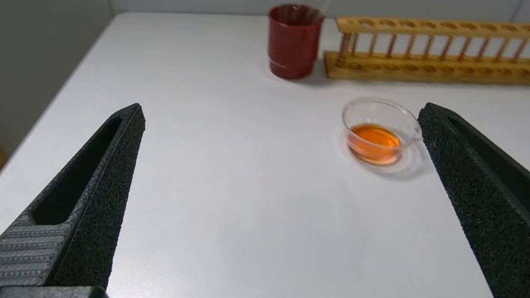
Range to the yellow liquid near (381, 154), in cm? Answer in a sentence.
The z-distance from the camera to the yellow liquid near (381, 154) is 40.1cm.
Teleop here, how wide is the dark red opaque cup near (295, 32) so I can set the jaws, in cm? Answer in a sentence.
The dark red opaque cup near (295, 32) measures 7.3cm across.
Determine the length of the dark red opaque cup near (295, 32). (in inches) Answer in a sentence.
Judging from the image, the dark red opaque cup near (295, 32) is about 4.4in long.
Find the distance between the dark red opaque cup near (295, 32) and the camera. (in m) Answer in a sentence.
The dark red opaque cup near (295, 32) has a depth from the camera of 0.492m.
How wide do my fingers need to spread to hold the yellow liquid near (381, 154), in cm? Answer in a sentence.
Side to side, the width of the yellow liquid near (381, 154) is about 5.7cm.
